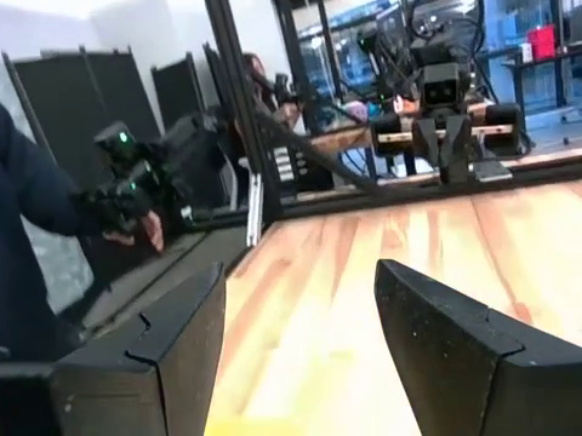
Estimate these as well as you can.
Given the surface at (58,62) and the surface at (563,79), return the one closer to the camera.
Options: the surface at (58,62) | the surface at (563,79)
the surface at (58,62)
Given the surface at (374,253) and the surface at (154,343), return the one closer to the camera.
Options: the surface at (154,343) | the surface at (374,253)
the surface at (154,343)
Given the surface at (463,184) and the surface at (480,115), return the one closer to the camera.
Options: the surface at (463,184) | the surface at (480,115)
the surface at (480,115)
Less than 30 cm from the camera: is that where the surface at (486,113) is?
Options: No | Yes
No
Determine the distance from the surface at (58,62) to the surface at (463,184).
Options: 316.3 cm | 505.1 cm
316.3 cm
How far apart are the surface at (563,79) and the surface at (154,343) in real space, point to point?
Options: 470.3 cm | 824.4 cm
470.3 cm
